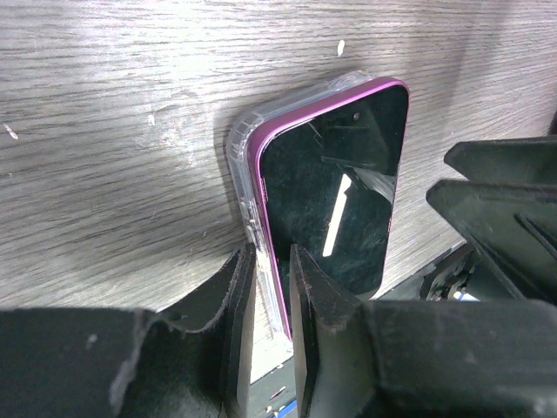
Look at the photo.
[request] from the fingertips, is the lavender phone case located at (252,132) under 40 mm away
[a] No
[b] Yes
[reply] [a]
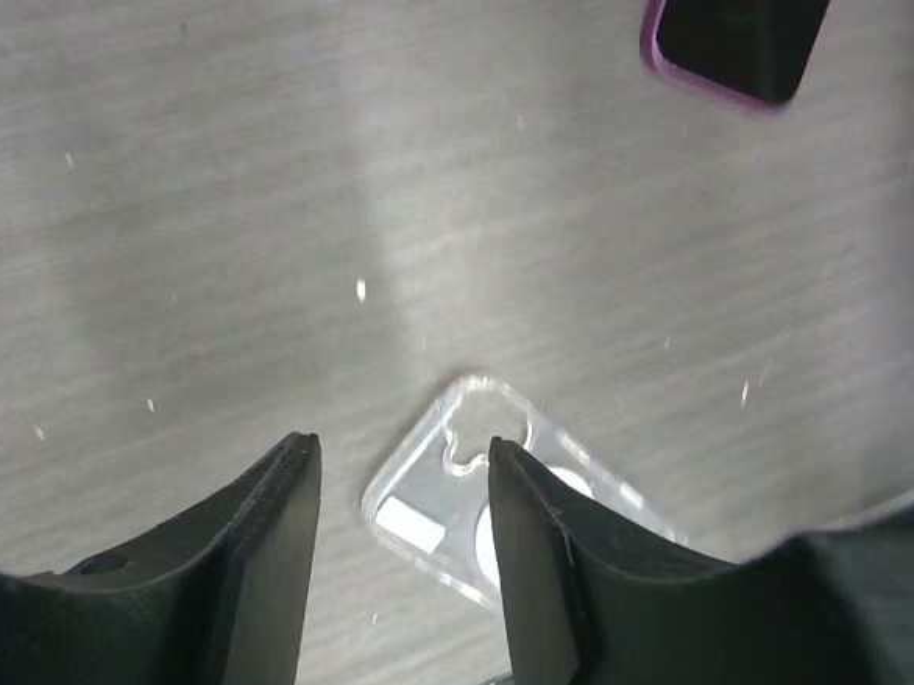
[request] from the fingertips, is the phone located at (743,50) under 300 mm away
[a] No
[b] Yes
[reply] [b]
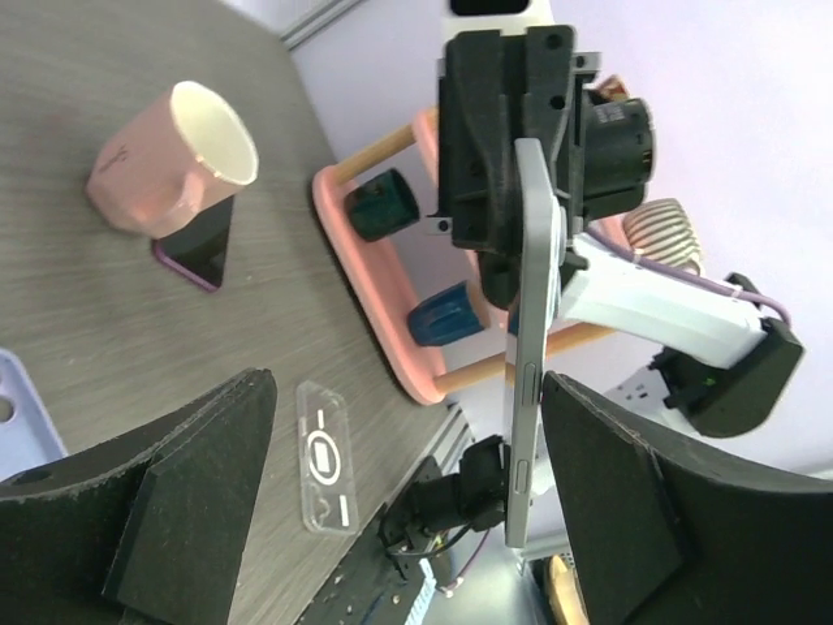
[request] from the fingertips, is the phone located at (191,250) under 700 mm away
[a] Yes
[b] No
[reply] [a]
